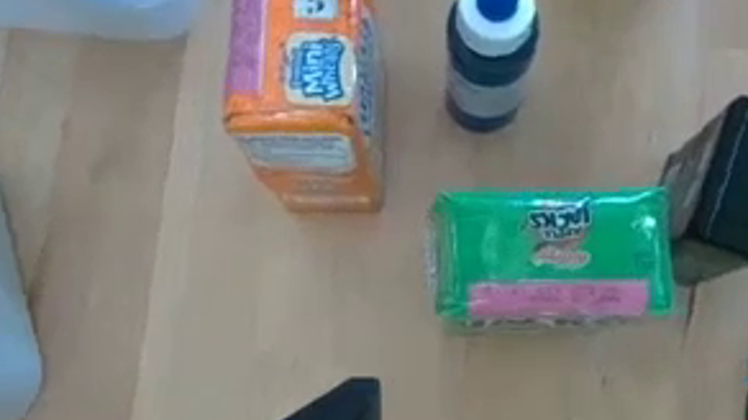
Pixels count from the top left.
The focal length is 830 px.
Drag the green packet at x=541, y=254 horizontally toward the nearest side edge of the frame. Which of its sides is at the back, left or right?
left

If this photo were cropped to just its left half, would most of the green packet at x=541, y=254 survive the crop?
no

